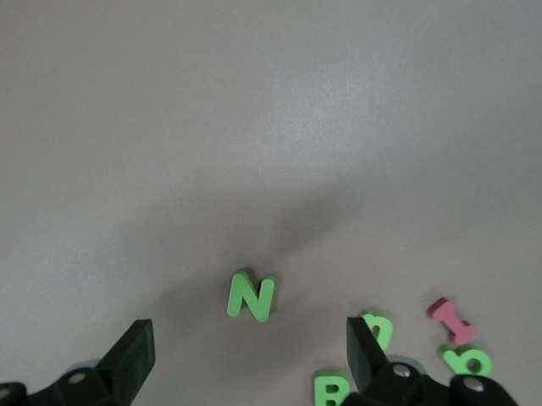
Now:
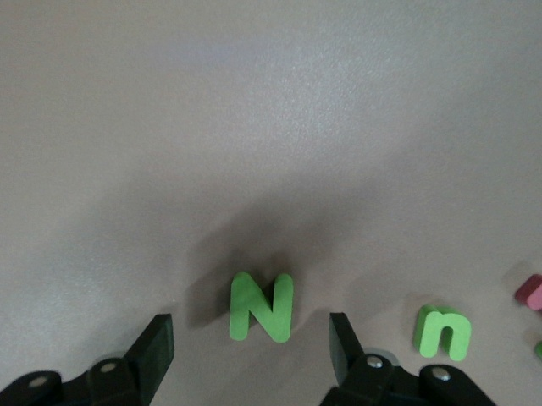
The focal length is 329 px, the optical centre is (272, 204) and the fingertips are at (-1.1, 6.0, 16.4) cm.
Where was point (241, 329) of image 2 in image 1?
[235, 309]
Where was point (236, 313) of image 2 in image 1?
[233, 297]
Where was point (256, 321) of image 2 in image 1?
[246, 304]
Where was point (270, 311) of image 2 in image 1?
[256, 299]
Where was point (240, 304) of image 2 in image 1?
[236, 291]
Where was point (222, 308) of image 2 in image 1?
[223, 293]
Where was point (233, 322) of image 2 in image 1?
[230, 303]
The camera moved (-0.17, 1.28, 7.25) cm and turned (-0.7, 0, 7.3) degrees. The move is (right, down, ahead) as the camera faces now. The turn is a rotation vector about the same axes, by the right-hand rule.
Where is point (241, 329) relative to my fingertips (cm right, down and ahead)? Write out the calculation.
Match in image 1: (235, 309)
Lens distortion: small
Corrected for the turn = (235, 309) rotated by (0.7, 0, -7.3) degrees = (248, 308)
Shift in y = 308 - 329 = -21 px
Pixels from centre = 308 - 204 = 104 px
Depth = (focal length * move down - pixels from centre * move ahead) / shift = (329 * 1.28 - 104 * 7.25) / (-21) = (421.12 - 754) / (-21) = -332.88 / (-21) = 15.9 cm
Right of the camera = (x - centre x) * depth / focal length = (241 - 272) * 15.9 / 329 = -1.5 cm
Down from the camera = (y - centre y) * depth / focal length = (329 - 204) * 15.9 / 329 = 6.0 cm
From the fingertips = (right, down, depth) - fingertips = (-1.5, 6.0, 15.9) - (-1.1, 6.0, 16.4) = (-0.4, 0.0, -0.5) cm
Between the fingers? yes
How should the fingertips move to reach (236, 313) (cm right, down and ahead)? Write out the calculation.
Match in image 1: (233, 297)
Lens distortion: small
Corrected for the turn = (233, 297) rotated by (0.7, 0, -7.3) degrees = (245, 297)
Shift in y = 297 - 313 = -16 px
Pixels from centre = 297 - 204 = 93 px
Depth = (focal length * move down - pixels from centre * move ahead) / shift = (329 * 1.28 - 93 * 7.25) / (-16) = (421.12 - 674.25) / (-16) = -253.13 / (-16) = 15.8 cm
Right of the camera = (x - centre x) * depth / focal length = (236 - 272) * 15.8 / 329 = -1.7 cm
Down from the camera = (y - centre y) * depth / focal length = (313 - 204) * 15.8 / 329 = 5.2 cm
From the fingertips = (right, down, depth) - fingertips = (-1.7, 5.2, 15.8) - (-1.1, 6.0, 16.4) = (-0.6, -0.8, -0.6) cm
Between the fingers? yes
